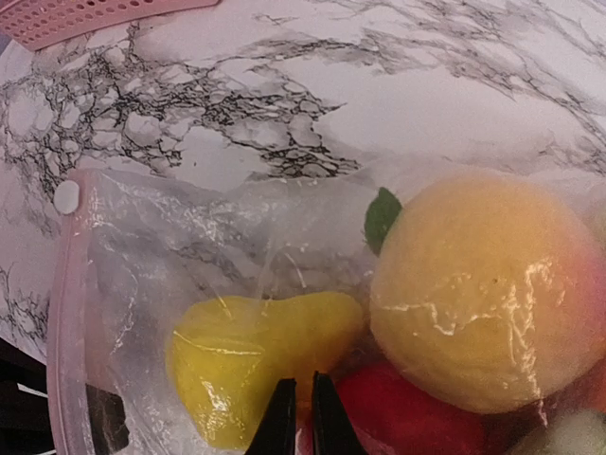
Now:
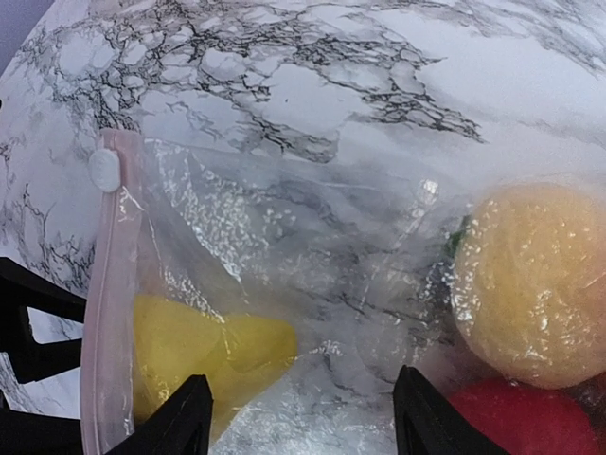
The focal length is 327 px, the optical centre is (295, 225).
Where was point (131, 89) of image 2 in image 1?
[68, 154]
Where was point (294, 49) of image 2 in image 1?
[202, 110]
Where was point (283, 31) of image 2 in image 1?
[194, 91]
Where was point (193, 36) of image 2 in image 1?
[118, 99]
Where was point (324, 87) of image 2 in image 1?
[227, 148]
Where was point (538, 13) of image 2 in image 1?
[451, 38]
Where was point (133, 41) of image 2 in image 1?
[69, 103]
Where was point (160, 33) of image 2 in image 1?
[91, 95]
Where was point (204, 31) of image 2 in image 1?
[127, 94]
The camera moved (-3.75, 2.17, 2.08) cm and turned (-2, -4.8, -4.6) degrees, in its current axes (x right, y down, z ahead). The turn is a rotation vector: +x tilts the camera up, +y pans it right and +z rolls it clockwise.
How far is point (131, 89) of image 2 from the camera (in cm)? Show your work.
In image 1: (68, 154)
Lens distortion: too large to triangulate
Depth ~ 20.7 cm
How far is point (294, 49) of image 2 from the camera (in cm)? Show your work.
In image 1: (202, 110)
Lens distortion: too large to triangulate
Depth ~ 18.5 cm
